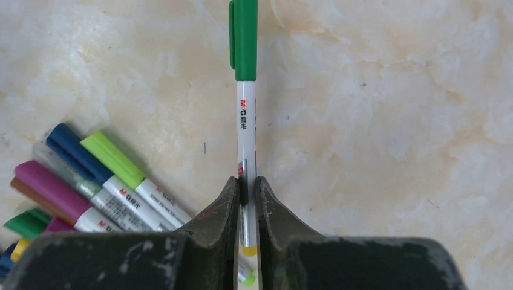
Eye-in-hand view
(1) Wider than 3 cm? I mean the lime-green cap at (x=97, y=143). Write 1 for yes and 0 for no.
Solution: 0
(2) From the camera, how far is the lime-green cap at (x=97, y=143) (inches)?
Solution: 5.8
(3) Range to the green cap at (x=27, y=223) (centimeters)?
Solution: 15.2
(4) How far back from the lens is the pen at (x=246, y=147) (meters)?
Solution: 0.137
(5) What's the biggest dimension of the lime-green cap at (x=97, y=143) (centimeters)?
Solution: 3.9
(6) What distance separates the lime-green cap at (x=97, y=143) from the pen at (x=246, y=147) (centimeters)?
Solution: 8.6
